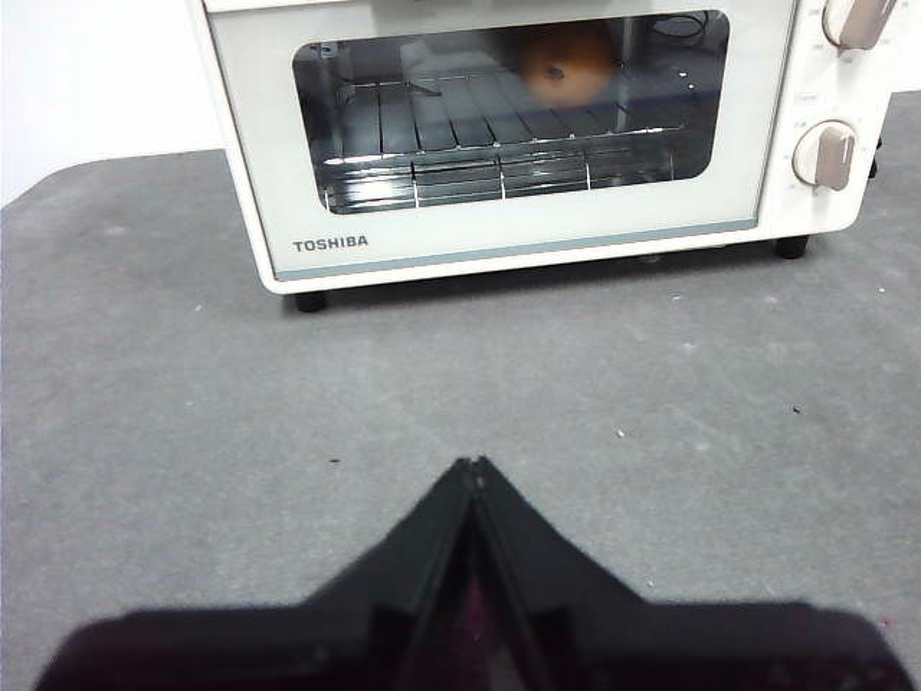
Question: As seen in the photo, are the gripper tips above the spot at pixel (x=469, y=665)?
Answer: Yes

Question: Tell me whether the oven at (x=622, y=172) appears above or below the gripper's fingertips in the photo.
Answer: Above

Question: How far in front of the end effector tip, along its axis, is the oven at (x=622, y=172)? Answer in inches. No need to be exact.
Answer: 11 inches

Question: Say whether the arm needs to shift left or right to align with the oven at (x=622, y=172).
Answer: Right

